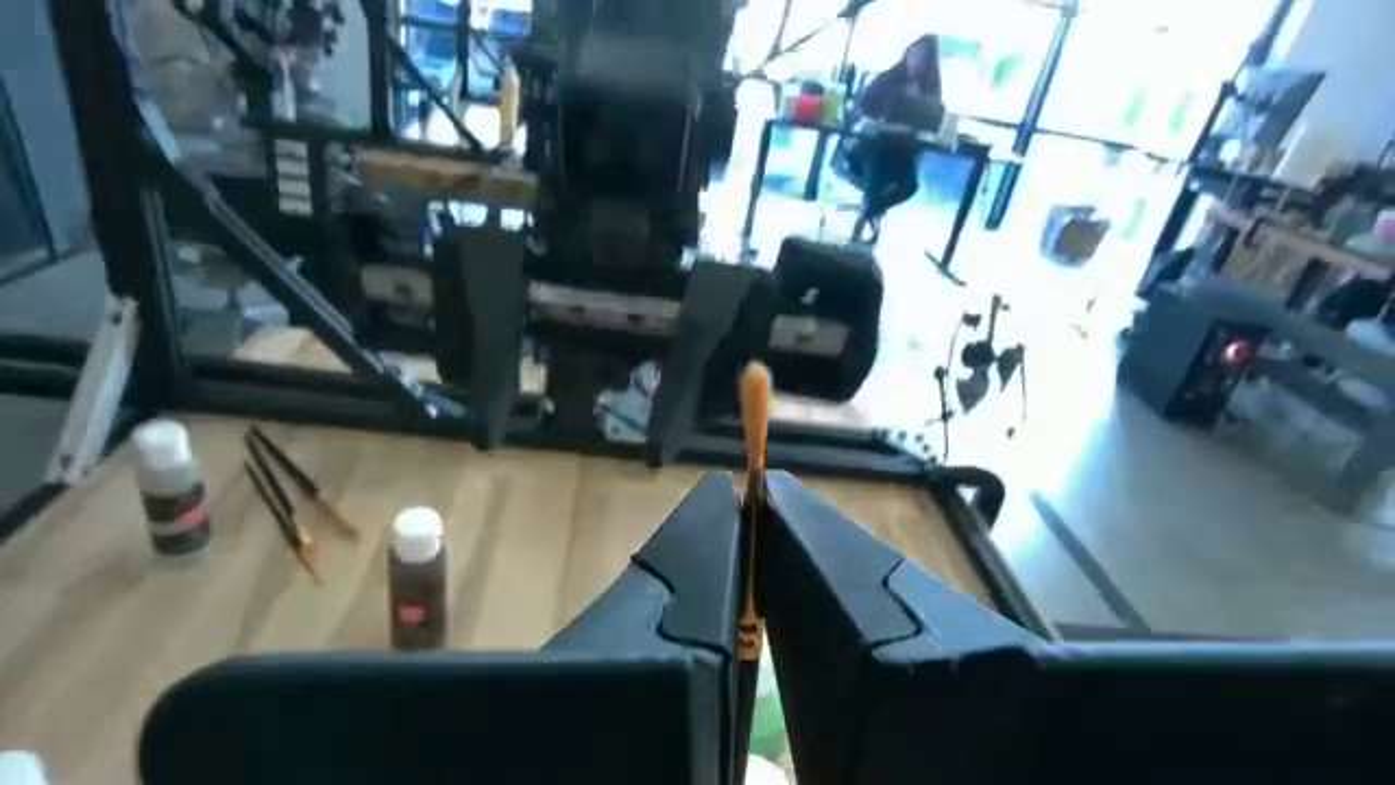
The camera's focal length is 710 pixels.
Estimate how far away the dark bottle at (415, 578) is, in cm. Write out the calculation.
True size: about 3.2 cm
Endpoints: (389, 578), (445, 578)
Size in the image = 445 - 389 = 56 px
Distance from the camera = focal length * true size / size in the image = 710 * 3.2 / 56 = 40.6 cm
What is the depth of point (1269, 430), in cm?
299.2
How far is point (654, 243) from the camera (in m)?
0.24
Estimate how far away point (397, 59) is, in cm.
162.6
